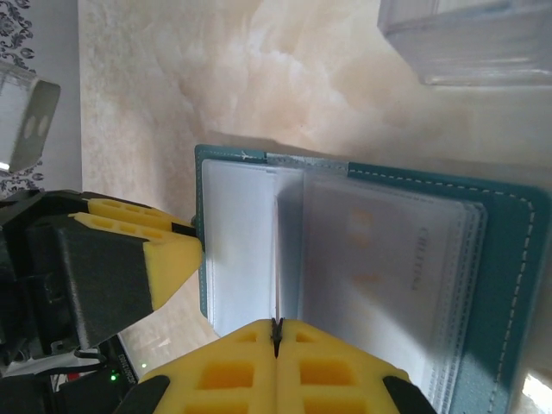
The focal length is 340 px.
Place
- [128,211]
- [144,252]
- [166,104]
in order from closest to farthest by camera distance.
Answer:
[144,252] → [128,211] → [166,104]

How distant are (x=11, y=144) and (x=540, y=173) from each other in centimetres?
18.4

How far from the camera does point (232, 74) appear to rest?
0.553 ft

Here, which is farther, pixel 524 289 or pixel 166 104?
pixel 166 104

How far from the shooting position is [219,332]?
0.19m

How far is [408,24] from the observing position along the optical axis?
0.322ft

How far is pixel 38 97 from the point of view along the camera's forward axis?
0.473 feet

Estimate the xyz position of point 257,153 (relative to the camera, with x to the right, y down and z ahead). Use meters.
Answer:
(-0.009, -0.026, 0.155)

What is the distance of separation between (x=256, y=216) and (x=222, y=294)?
5.8 cm

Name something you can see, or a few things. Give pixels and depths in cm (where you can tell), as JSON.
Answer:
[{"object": "clear plastic box", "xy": [466, 39]}, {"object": "thin credit card", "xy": [277, 259], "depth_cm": 14.2}]

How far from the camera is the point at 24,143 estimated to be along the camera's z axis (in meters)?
0.15

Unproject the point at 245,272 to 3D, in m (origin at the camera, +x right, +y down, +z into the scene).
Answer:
(-0.015, 0.030, 0.163)

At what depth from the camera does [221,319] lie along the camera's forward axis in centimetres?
19.1

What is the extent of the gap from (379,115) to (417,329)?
6.8cm

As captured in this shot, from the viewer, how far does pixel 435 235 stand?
0.306 feet

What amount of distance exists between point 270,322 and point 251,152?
0.298 ft

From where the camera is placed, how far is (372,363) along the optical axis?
0.220 feet

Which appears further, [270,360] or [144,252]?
[144,252]
